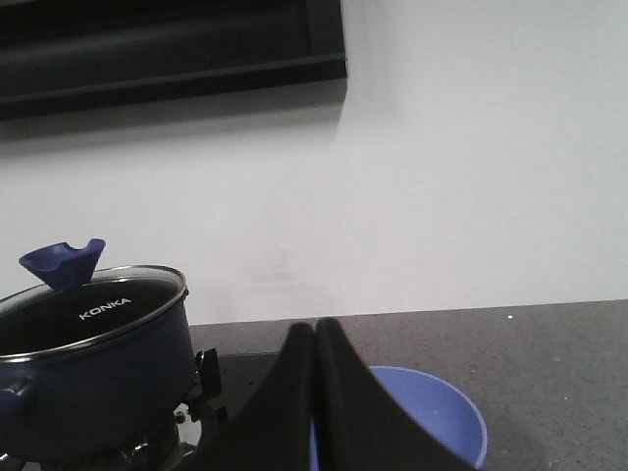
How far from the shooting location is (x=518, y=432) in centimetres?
40.9

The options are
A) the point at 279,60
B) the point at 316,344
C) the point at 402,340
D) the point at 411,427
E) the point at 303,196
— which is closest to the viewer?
the point at 411,427

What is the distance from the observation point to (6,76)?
0.57 m

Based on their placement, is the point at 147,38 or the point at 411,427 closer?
the point at 411,427

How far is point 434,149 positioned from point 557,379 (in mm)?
286

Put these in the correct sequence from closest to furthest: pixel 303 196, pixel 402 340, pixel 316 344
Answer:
pixel 316 344
pixel 402 340
pixel 303 196

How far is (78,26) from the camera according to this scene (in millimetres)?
552

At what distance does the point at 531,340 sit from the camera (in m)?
0.55

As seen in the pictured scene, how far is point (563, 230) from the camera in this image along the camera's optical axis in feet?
1.98

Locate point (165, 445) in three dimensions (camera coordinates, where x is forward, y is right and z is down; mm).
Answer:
(404, -127, 184)

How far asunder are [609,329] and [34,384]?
22.47 inches

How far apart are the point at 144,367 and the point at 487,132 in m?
0.45

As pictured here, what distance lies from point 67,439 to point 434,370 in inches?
13.70

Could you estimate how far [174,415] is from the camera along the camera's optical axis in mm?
457

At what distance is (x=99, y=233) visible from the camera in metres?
0.67

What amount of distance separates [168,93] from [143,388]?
0.33 metres

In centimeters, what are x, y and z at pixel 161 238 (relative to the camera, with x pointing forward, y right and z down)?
(66.3, -21.5, 1.9)

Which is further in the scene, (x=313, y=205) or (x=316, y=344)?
(x=313, y=205)

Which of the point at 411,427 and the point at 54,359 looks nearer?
the point at 411,427

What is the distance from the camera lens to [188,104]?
607 mm

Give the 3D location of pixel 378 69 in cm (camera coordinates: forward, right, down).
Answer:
(57.1, 7.2, -18.5)

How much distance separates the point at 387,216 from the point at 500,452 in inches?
12.21

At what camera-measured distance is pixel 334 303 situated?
0.67m
